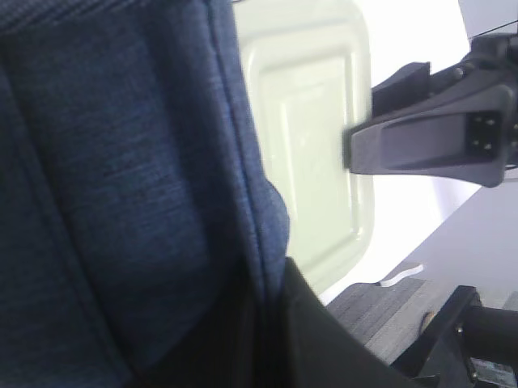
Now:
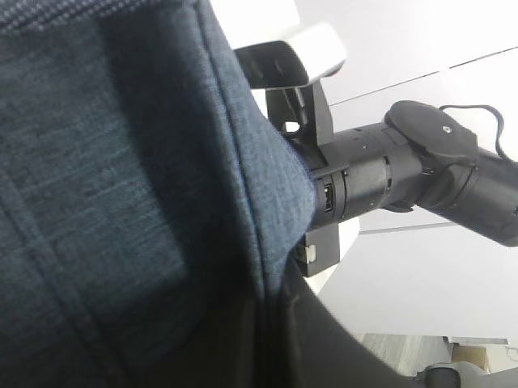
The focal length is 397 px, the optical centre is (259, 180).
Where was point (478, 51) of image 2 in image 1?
out of view
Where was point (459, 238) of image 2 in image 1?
out of view
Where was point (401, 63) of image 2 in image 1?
out of view
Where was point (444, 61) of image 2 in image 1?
out of view
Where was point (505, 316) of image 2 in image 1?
out of view
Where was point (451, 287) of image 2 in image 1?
out of view
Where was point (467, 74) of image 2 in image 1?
out of view
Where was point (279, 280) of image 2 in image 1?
on the gripper
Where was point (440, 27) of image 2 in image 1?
out of view
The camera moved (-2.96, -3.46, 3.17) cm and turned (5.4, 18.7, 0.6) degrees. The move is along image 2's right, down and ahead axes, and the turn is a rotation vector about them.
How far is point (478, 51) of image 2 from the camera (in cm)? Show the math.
Same point in image 1: out of view, so can't triangulate
Depth ≈ 78.1 cm
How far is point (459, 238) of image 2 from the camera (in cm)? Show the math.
Same point in image 1: out of view, so can't triangulate
Depth ≈ 102.5 cm
